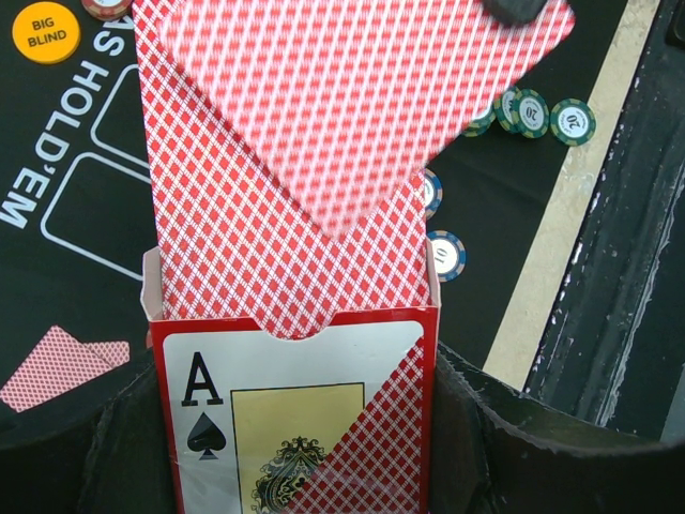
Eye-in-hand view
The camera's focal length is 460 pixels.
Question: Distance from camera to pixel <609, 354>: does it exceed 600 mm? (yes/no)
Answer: No.

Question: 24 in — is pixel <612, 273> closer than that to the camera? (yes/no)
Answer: Yes.

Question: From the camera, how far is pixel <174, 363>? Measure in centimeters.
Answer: Estimated at 10.0 cm.

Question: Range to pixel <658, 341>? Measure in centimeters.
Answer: Pixel <658, 341> sits about 36.6 cm away.

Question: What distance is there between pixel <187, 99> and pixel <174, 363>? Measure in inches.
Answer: I get 2.4 in.

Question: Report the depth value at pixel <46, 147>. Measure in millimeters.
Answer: Approximately 339 mm.

